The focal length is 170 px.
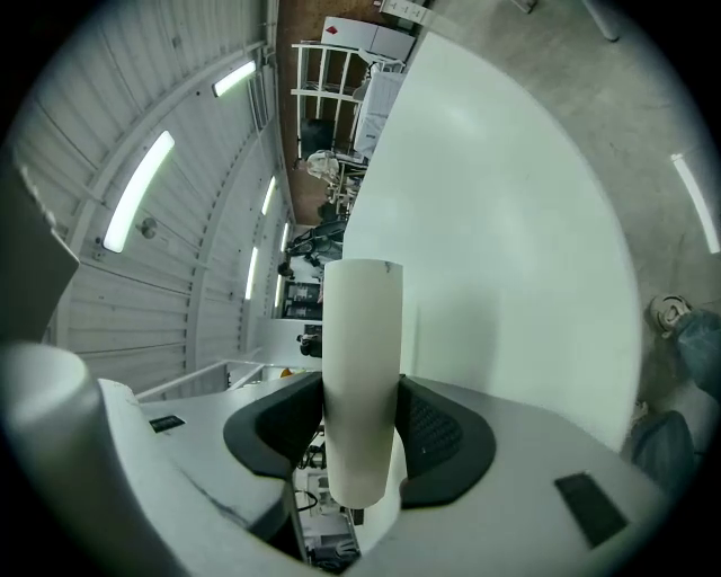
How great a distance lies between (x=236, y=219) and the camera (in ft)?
9.684

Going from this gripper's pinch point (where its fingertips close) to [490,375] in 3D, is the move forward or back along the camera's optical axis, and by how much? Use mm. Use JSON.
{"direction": "back", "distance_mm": 51}

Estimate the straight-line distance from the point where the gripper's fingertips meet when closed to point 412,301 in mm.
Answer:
67

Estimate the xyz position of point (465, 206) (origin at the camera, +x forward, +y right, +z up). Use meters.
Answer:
(0.076, 0.055, 0.043)

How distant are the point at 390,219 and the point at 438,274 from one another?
4.41 inches

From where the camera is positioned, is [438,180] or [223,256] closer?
[438,180]

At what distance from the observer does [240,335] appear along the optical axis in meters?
3.574

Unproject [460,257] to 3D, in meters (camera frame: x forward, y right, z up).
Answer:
(0.081, 0.051, 0.016)

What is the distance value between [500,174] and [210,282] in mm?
3535

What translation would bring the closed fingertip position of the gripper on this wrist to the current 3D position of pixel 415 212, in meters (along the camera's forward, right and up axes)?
(0.023, 0.051, 0.116)

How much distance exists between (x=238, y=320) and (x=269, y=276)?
1.810m

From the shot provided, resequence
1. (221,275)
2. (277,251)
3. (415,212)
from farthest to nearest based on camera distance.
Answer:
(277,251), (221,275), (415,212)

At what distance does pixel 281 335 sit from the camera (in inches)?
177.48

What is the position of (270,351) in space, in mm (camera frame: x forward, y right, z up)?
(4333, -2570, -1771)

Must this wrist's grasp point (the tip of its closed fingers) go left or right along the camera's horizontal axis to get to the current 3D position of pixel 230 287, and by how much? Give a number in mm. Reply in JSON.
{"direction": "left", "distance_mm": 2770}

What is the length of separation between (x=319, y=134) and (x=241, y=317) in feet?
15.195

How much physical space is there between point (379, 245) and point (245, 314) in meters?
4.555

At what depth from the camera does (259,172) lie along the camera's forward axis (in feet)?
11.423

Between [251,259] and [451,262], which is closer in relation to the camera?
[451,262]

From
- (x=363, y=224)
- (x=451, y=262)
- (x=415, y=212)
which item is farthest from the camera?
(x=363, y=224)

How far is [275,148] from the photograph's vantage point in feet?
12.045

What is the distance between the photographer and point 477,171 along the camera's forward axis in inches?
2.59

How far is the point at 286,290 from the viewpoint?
15.696 ft

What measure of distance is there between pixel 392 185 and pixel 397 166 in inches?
0.89

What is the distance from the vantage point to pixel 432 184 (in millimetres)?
106

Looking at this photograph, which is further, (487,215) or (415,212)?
(415,212)

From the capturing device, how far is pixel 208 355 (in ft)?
7.539
